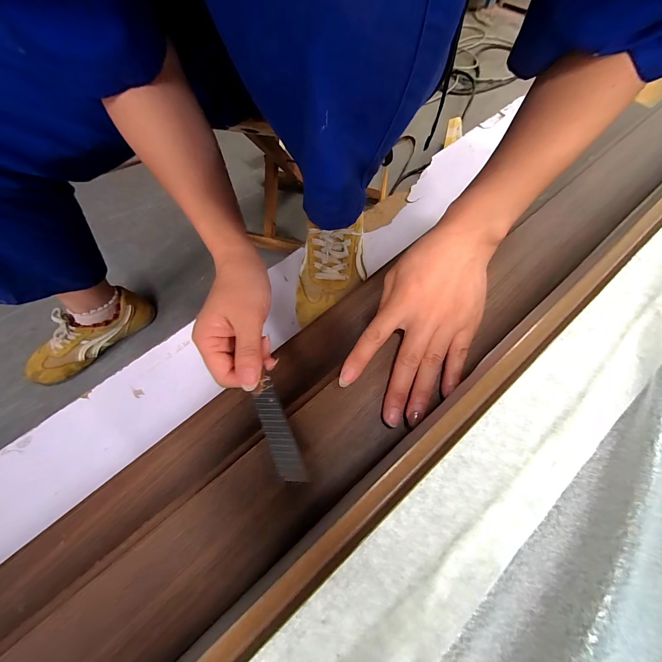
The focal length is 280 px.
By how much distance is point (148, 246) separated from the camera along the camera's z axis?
0.716 meters

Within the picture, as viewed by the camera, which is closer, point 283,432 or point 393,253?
point 283,432

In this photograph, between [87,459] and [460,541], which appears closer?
[460,541]

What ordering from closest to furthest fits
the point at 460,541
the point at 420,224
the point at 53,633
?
the point at 460,541
the point at 53,633
the point at 420,224

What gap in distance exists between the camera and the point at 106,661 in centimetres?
16.1

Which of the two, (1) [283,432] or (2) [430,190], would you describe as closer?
(1) [283,432]

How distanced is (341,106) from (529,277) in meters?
0.217

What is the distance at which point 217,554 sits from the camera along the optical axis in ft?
0.586

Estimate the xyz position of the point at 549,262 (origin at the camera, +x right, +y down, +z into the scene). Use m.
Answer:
(0.205, -0.064, 0.265)

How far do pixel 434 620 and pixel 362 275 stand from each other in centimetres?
37.2

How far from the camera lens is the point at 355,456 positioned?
0.203 m

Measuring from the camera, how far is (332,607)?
0.341 ft

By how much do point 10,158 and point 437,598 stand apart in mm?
464

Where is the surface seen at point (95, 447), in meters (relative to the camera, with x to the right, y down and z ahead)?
(-0.302, 0.150, 0.361)

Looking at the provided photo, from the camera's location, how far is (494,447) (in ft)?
0.410

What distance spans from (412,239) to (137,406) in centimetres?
49.6

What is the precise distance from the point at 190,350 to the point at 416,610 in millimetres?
391

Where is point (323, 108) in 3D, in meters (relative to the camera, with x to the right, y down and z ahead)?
(-0.005, -0.135, 0.171)

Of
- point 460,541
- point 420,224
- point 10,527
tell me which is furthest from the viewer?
point 420,224

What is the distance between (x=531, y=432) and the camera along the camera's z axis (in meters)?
0.127

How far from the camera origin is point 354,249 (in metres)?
0.414

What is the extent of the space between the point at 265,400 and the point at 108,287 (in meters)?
0.499

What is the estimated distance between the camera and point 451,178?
1.801 ft
